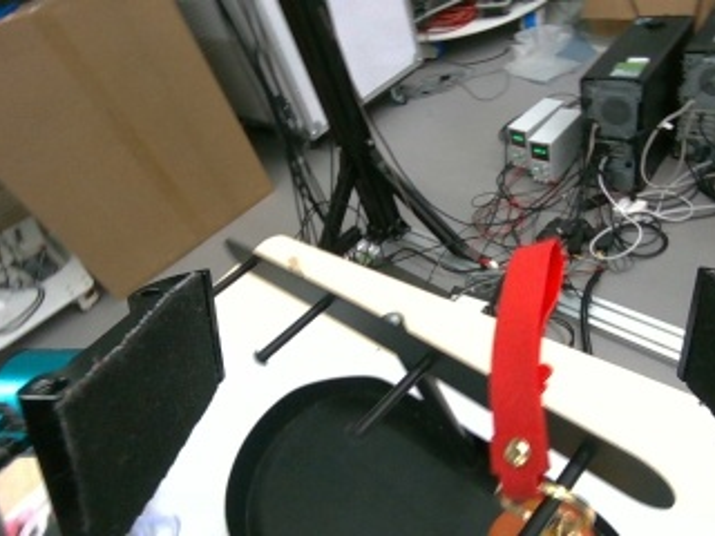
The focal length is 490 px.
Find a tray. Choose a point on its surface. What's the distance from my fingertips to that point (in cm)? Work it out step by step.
Where the fingertips would meet: pixel (435, 295), depth ~ 11.2 cm
Tray: pixel (293, 470), depth ~ 37.6 cm
Ahead = object depth - fingertip depth = 37.6 - 11.2 = 26.4 cm
Right of the fingertips ~ -8.9 cm
Down from the fingertips ~ 15.1 cm
Distance = sqrt(ahead**2 + right**2 + down**2) = sqrt(26.4**2 + (-8.9)**2 + 15.1**2) = 31.7 cm
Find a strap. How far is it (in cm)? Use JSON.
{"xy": [523, 369], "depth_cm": 14.8}
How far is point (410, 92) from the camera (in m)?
2.32
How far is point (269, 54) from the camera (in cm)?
178.2
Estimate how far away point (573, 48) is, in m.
2.19
